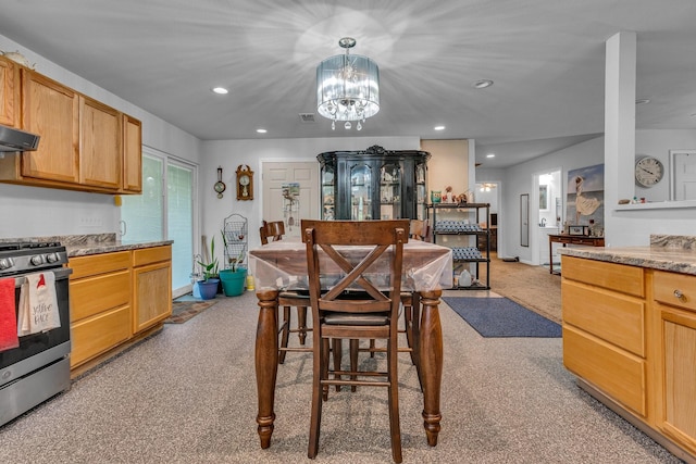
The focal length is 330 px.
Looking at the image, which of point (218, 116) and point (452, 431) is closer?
point (452, 431)

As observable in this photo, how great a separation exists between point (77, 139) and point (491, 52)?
3342 millimetres

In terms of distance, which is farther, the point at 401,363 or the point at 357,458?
the point at 401,363

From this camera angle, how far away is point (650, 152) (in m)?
5.18

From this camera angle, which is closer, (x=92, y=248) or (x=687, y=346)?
(x=687, y=346)

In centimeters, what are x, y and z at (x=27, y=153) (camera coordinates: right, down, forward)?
(-215, -52, 219)

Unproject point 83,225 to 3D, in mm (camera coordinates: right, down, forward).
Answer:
(-2502, -62, 3088)

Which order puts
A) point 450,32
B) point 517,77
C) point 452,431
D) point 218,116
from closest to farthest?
point 452,431, point 450,32, point 517,77, point 218,116

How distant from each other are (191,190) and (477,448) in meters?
5.03

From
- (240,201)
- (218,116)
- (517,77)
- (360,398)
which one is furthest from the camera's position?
(240,201)

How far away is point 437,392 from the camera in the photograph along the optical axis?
152 centimetres

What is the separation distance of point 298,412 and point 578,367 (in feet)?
5.37

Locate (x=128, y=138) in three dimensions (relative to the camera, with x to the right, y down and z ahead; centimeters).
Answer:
(-211, -90, 315)

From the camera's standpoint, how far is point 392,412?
1.41m

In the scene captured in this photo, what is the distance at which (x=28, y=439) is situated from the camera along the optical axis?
1583mm

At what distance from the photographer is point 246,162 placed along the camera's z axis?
5.30 metres

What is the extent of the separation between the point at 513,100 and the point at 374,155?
1849 millimetres

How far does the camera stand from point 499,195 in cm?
870

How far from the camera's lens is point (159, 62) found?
9.02 ft

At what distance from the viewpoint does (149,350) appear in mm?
2707

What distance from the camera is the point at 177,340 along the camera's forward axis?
9.55 ft

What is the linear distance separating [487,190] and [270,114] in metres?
8.29

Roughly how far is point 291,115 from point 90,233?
8.20 feet
